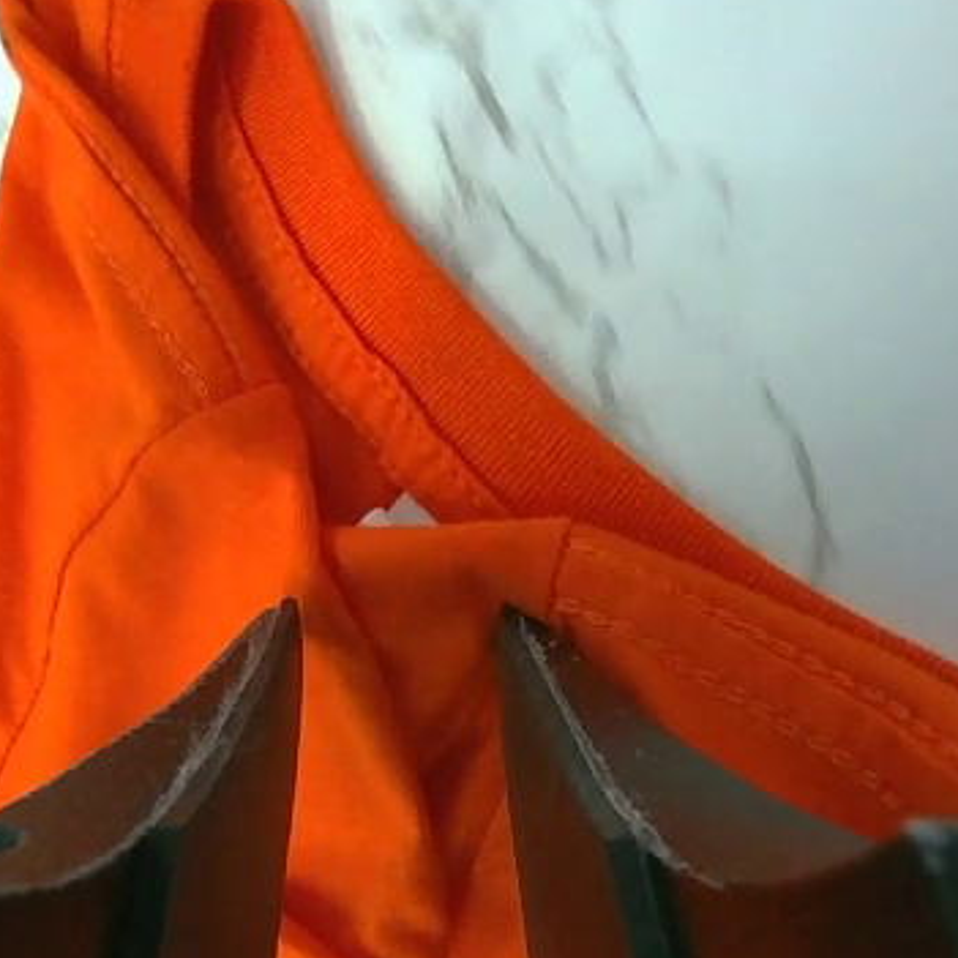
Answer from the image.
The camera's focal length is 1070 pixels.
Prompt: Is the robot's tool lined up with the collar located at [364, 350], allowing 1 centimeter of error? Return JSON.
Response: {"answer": false}

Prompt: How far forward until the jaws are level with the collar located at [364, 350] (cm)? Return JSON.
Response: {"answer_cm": 3.4}

